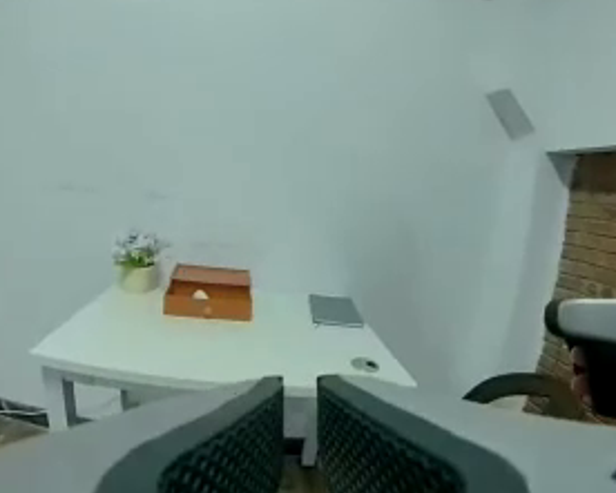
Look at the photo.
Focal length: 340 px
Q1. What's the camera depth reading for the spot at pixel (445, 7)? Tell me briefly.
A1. About 116.7 centimetres from the camera.

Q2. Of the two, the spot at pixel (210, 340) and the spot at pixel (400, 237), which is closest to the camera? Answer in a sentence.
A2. I'd say the spot at pixel (210, 340).

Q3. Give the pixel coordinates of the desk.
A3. (224, 342)

